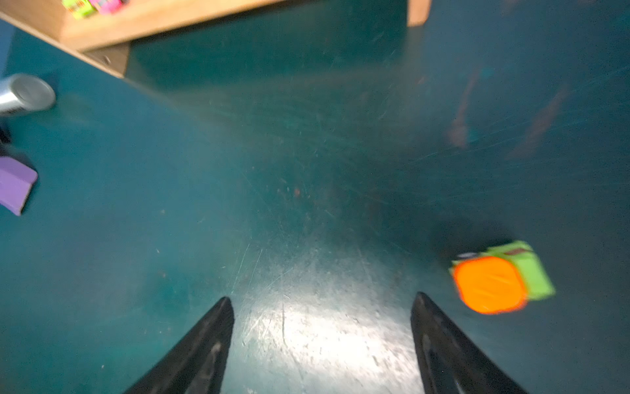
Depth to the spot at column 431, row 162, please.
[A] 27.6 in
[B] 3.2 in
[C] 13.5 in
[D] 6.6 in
D
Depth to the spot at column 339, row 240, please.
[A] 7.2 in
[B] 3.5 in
A
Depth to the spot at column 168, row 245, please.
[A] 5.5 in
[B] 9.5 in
B
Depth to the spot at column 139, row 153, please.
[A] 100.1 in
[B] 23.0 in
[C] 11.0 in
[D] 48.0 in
C
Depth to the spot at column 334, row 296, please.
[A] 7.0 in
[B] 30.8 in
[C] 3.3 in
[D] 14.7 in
A
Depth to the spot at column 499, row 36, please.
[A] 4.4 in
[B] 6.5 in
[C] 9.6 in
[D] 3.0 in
B
